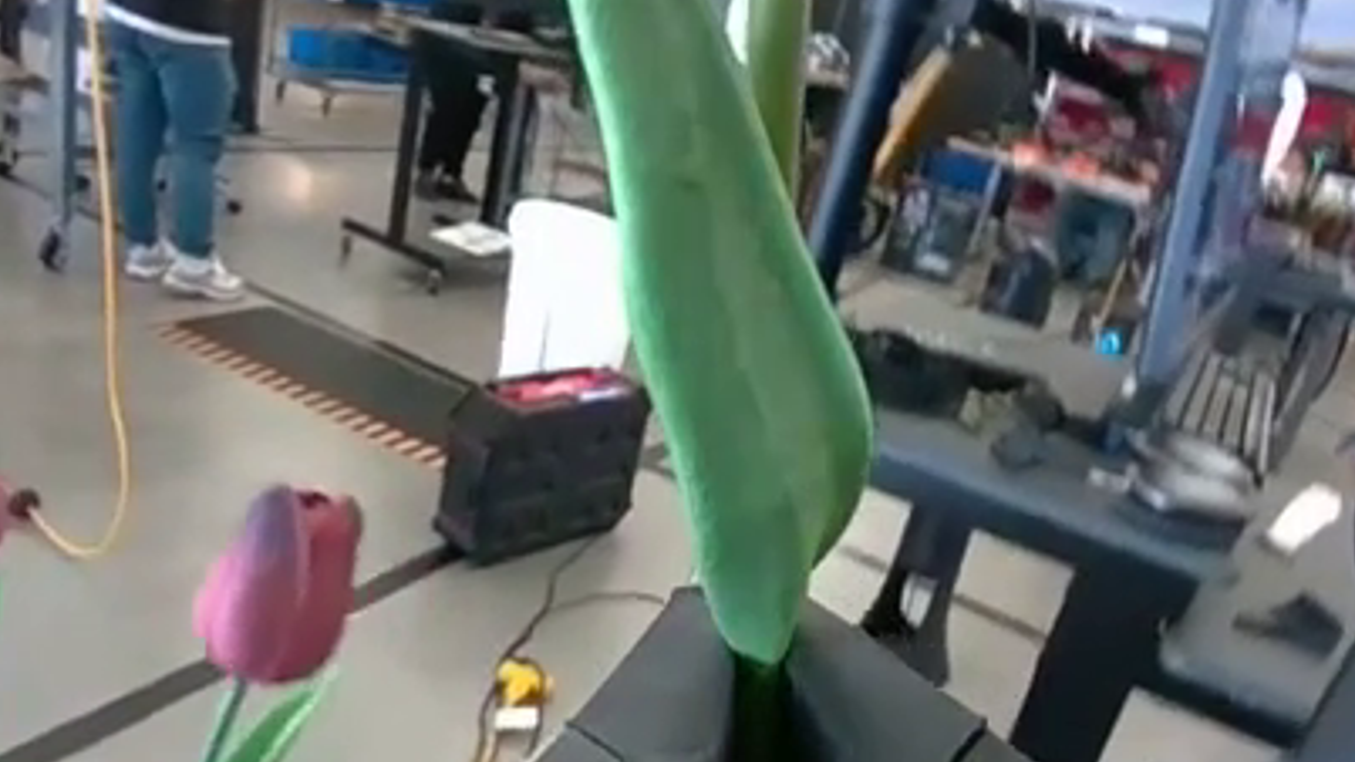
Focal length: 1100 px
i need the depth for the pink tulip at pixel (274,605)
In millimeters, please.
240 mm.

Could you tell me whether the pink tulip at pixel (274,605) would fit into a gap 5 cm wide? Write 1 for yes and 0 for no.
1

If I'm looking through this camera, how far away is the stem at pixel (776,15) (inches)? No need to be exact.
4 in.

